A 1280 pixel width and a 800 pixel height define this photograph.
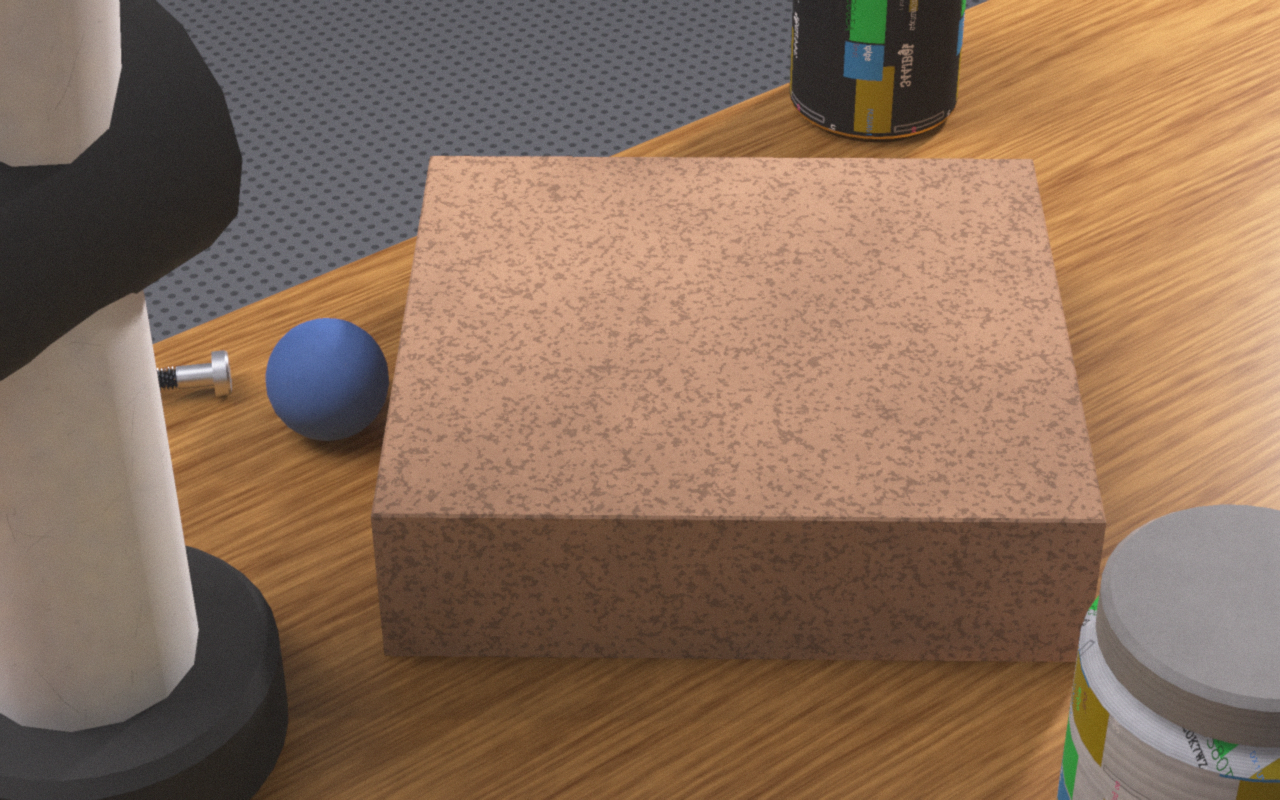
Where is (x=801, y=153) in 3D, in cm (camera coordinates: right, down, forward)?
(6.2, -9.5, 92.9)

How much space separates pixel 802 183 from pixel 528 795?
0.246 m

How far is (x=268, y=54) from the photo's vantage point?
2.654 meters

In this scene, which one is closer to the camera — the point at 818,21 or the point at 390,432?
the point at 390,432

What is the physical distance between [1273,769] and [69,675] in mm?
303

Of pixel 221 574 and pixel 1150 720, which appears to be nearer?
pixel 1150 720

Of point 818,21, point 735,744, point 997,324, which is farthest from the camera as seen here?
point 818,21

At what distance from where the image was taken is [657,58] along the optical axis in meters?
2.641

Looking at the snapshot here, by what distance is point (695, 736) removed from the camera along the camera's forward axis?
0.685 meters

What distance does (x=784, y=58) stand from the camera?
2.639m

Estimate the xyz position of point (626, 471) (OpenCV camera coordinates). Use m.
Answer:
(-0.004, 0.020, 0.692)

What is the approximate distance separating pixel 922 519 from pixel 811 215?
0.154 meters

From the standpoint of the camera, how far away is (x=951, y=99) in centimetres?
93.8

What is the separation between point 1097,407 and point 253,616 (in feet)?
0.969

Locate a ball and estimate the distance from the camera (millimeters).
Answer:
(327,379), 765 millimeters

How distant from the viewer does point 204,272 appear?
2.324 metres

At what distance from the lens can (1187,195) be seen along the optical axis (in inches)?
35.60

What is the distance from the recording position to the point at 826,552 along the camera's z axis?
683 mm
